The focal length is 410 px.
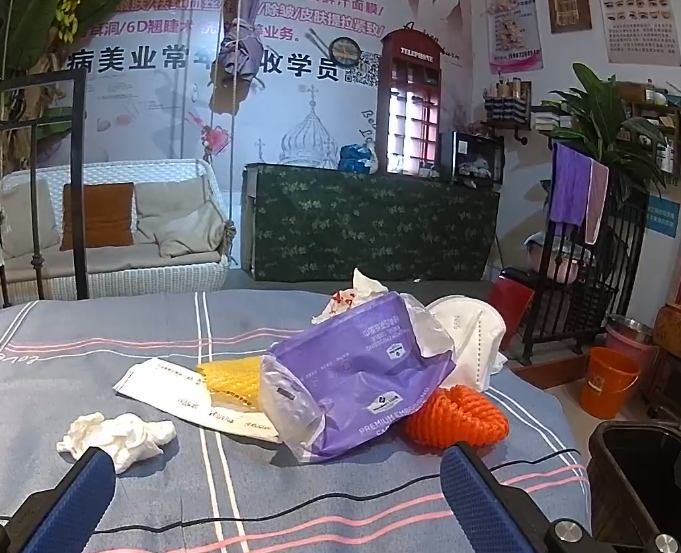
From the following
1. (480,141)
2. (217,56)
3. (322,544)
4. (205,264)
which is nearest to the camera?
(322,544)

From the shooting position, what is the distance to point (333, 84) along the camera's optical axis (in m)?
2.80

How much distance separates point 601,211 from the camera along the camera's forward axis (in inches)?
65.38

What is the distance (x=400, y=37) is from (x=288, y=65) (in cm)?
93.8

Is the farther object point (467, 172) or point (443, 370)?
point (467, 172)

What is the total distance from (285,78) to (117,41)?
3.984ft

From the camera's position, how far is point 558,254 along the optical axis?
1621mm

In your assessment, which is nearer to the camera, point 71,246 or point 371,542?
point 371,542

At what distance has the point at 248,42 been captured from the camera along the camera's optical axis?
2179mm

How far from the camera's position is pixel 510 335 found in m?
1.83

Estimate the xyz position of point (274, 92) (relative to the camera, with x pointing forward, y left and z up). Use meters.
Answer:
(2.656, 0.422, 1.321)

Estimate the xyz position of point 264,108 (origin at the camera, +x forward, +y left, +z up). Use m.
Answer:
(2.661, 0.489, 1.199)

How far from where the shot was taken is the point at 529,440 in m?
0.33

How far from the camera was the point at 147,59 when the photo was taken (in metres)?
2.25

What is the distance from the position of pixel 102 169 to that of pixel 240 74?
40.08 inches

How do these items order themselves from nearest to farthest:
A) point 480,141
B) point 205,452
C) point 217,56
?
point 205,452 < point 217,56 < point 480,141

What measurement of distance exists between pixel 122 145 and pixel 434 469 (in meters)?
2.75

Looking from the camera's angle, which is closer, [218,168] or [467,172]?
[218,168]

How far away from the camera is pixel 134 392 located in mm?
338

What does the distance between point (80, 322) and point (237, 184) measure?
2.36 metres

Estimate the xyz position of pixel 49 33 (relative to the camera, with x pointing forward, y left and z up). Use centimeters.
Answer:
(144.8, 142.4, 137.7)

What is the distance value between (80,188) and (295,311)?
0.69 m

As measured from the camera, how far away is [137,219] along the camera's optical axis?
71.28 inches
